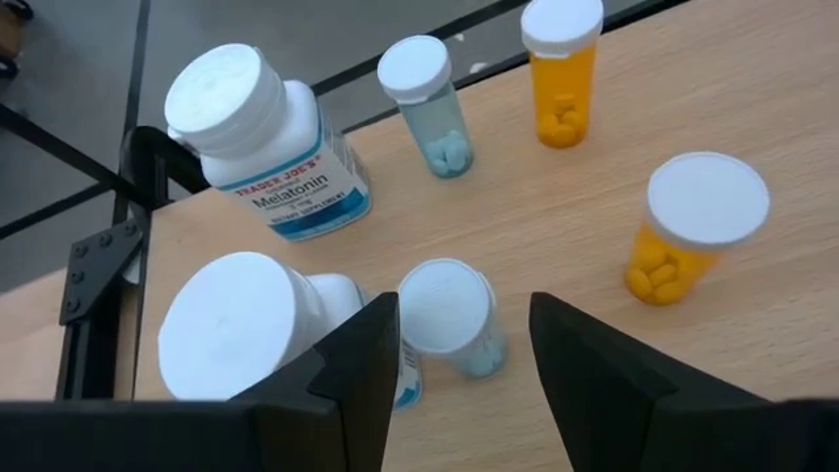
<question>If the aim is to nudge the pale blue bottle at pixel x=414, y=64 so it ends up nearer the translucent orange bottle at pixel x=560, y=21, should the gripper contact the pale blue bottle at pixel x=414, y=64 on its right or left side from the camera's perspective?</question>
<answer>left</answer>
<question>Shove the pale blue bottle at pixel x=414, y=64 toward the translucent orange bottle at pixel x=560, y=21: does it go right or left in this picture?</question>
<answer>right</answer>
